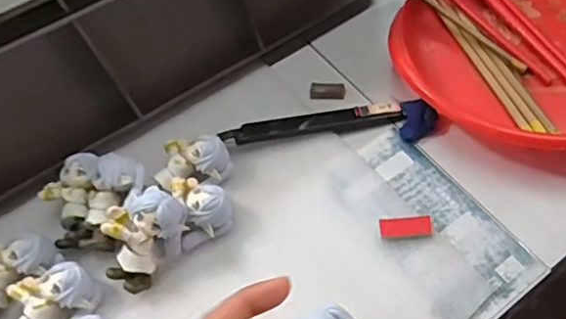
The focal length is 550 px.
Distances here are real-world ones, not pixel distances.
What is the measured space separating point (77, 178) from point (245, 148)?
10.8 cm

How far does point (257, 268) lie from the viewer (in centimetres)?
36.2

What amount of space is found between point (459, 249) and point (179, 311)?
0.181 meters

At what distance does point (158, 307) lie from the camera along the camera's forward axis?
0.362m

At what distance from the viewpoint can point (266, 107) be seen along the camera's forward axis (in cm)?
44.6

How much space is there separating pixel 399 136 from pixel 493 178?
0.255ft

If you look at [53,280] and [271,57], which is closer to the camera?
[53,280]

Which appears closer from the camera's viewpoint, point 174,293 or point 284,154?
point 174,293

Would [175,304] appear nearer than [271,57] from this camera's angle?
Yes

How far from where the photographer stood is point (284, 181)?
39.6 cm

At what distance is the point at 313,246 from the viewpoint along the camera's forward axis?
1.194 ft

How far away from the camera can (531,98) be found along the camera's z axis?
387mm

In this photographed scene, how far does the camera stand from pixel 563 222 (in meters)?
0.336

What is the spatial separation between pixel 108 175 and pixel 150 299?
0.271 feet

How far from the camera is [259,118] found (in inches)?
17.34

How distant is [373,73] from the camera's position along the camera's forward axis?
1.461ft

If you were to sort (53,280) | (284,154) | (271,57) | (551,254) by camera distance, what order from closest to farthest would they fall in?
(551,254)
(53,280)
(284,154)
(271,57)

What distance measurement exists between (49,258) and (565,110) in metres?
0.366

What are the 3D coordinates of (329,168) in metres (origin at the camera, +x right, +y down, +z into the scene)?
(0.035, 0.007, 0.396)

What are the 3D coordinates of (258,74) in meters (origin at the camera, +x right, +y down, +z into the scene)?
(-0.015, -0.066, 0.468)

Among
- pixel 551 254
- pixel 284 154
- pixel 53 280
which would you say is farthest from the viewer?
pixel 284 154

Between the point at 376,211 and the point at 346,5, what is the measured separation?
203 millimetres

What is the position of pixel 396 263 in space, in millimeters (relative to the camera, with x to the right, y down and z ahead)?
(73, 67, 341)
